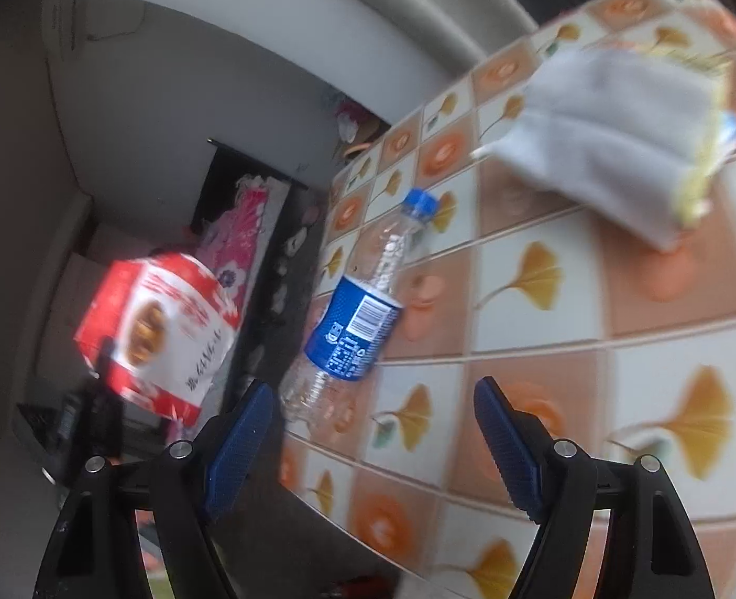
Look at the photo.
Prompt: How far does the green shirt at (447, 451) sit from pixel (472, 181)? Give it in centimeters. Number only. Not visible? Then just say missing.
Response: missing

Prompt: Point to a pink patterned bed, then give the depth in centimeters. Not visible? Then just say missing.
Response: (240, 230), 177.3 centimetres

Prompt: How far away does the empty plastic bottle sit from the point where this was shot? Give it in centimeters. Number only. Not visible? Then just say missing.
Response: 25.3

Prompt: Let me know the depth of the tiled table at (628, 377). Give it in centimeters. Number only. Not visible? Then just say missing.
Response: 10.6

